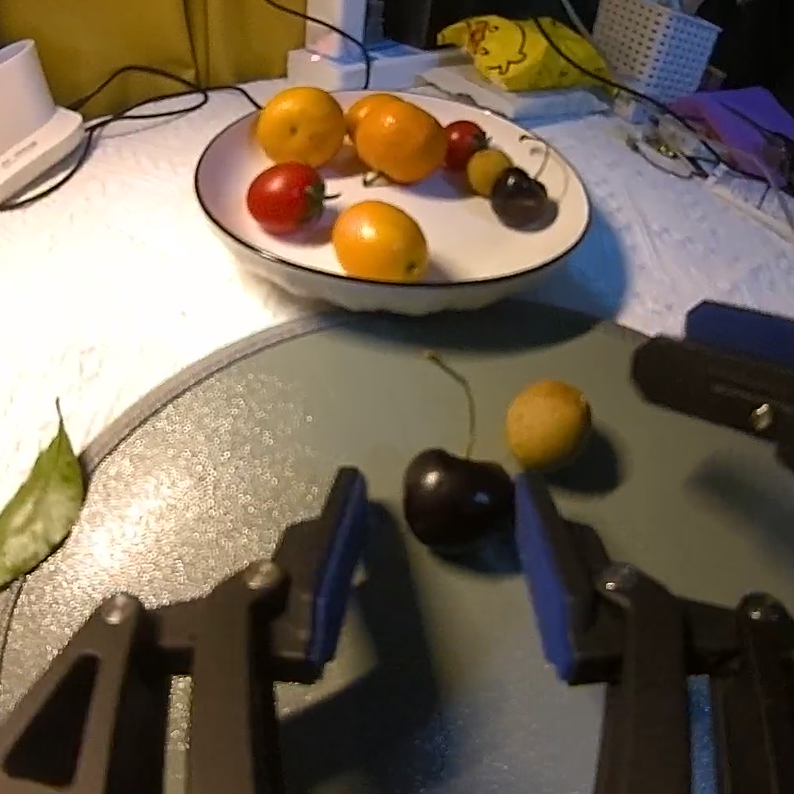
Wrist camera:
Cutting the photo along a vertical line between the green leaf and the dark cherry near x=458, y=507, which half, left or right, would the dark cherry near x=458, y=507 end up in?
right
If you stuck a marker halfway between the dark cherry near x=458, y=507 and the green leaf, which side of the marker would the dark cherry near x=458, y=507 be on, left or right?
right
